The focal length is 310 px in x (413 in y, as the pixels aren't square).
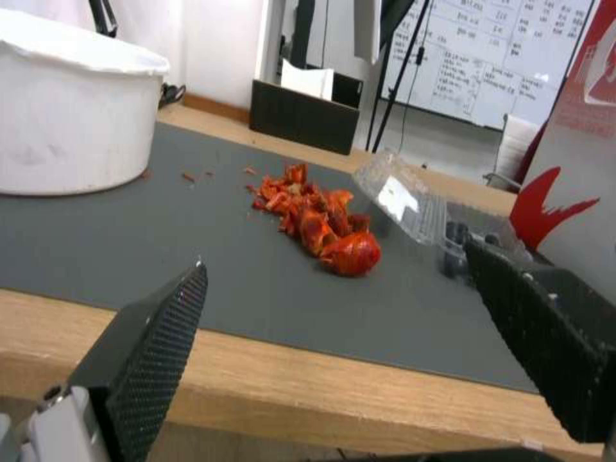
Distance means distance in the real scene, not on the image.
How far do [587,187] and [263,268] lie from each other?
43.4 centimetres

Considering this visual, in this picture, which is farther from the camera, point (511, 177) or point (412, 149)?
point (412, 149)

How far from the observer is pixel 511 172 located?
1.825m

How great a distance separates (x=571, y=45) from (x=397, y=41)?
1319 millimetres

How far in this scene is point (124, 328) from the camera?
0.082 meters

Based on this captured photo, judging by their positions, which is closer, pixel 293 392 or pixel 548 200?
pixel 293 392

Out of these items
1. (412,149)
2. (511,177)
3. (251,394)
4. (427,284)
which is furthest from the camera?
(412,149)

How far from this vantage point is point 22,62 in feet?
0.688

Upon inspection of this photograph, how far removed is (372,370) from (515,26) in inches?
111.80

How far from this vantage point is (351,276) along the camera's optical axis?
27.9 centimetres

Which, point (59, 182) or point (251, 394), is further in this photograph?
point (59, 182)

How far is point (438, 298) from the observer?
0.940 ft

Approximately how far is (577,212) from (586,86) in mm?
130

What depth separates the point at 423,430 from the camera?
0.565 ft

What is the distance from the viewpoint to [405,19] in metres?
2.262

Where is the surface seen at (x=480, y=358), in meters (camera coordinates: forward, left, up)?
(0.230, -0.128, -0.069)

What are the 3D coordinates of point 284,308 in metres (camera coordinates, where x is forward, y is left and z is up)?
(0.224, 0.017, -0.040)

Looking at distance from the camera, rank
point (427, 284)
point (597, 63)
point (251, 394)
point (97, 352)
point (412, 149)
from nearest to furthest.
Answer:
point (97, 352), point (251, 394), point (427, 284), point (597, 63), point (412, 149)

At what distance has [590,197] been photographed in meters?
0.400

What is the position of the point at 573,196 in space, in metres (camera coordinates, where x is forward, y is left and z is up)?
(0.421, -0.361, 0.038)

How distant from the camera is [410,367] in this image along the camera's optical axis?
207mm

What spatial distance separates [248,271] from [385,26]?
3.917 feet

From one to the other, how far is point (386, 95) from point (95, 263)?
248.6 cm
